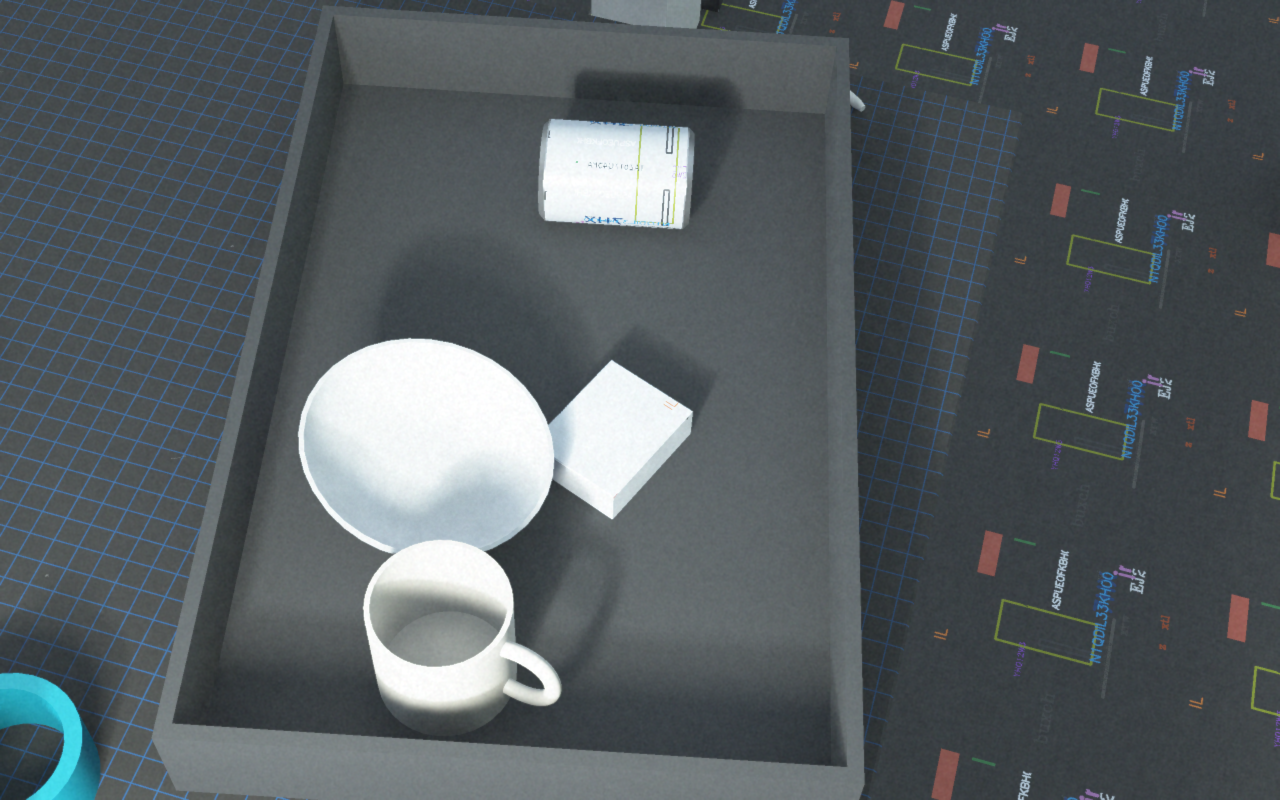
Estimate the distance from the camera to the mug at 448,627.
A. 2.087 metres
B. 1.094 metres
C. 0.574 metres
B
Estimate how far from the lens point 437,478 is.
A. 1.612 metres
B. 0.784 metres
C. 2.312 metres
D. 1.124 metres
D
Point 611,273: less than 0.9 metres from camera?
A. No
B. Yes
A
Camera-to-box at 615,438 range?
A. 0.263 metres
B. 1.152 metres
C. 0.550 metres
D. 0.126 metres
B
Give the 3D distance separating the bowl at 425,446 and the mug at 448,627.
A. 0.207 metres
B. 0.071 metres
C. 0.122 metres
C
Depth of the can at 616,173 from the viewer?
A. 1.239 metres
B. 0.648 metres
A
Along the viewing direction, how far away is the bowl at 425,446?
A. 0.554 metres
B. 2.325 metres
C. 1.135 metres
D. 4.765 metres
C
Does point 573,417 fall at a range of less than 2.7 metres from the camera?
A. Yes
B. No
A
